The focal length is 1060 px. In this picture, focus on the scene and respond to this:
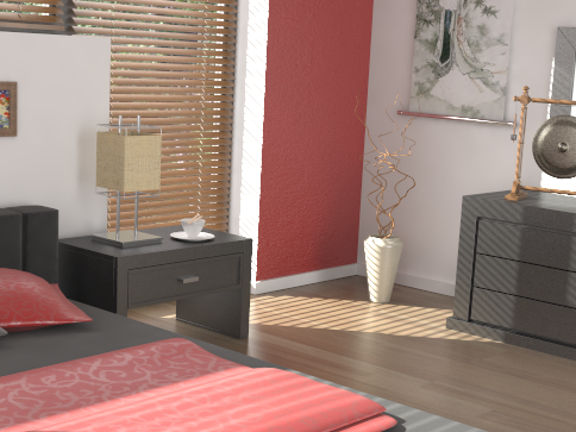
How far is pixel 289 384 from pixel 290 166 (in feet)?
8.84

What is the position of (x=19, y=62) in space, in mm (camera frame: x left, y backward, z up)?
(985, -3942, 563)

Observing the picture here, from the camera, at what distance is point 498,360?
14.0 ft

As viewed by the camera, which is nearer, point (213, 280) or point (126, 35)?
point (213, 280)

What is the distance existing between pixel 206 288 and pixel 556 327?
1470 mm

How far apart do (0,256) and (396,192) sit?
2047 millimetres

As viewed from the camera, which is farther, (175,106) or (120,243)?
(175,106)

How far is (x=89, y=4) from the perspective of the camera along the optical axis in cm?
448

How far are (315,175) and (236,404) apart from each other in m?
3.01

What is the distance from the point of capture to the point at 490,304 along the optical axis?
180 inches

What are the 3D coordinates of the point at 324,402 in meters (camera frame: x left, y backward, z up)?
(-0.09, -2.55, -0.45)

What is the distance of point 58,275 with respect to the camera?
4.09 m

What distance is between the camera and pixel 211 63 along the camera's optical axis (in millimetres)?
5010

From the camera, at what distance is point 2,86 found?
389cm

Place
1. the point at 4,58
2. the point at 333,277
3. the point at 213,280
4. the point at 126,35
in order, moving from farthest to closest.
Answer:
the point at 333,277
the point at 126,35
the point at 213,280
the point at 4,58

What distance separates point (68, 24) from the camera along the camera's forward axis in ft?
14.6

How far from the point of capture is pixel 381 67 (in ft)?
18.3

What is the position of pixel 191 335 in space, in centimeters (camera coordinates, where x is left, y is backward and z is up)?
(40, -442, -50)

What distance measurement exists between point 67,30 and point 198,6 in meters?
0.72

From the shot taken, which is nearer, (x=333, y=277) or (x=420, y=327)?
(x=420, y=327)

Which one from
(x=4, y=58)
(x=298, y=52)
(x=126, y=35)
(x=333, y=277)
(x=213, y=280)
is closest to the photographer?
(x=4, y=58)

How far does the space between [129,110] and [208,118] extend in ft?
1.47

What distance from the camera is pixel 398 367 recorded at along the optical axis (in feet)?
13.5
